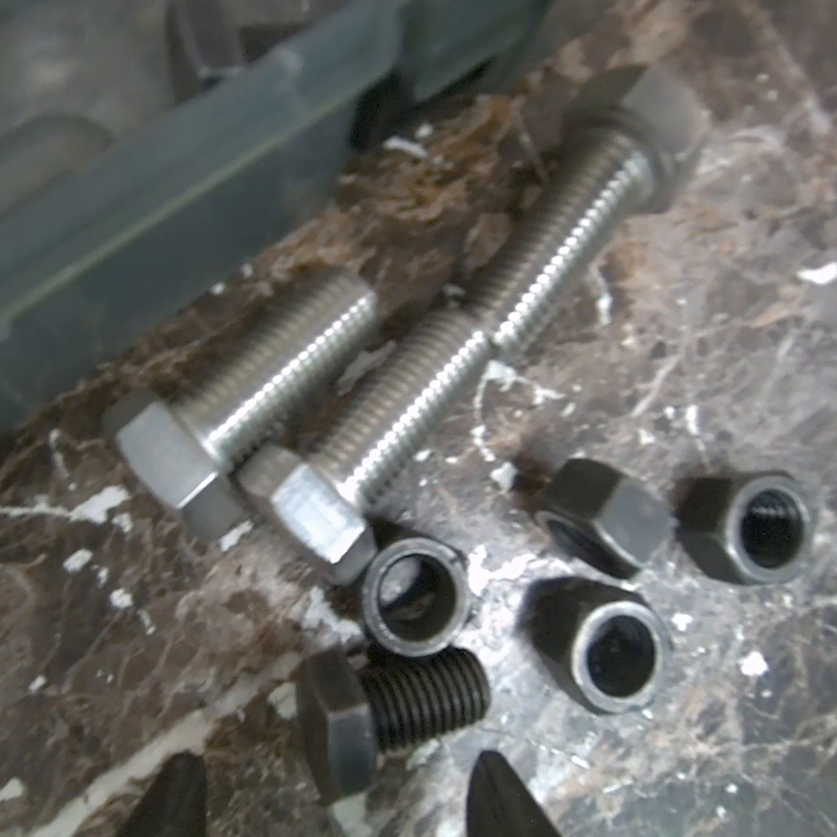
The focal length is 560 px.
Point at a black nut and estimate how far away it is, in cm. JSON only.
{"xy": [746, 518], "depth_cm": 11.3}
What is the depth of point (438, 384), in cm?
9.7
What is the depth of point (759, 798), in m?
0.121
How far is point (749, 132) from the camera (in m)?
0.122
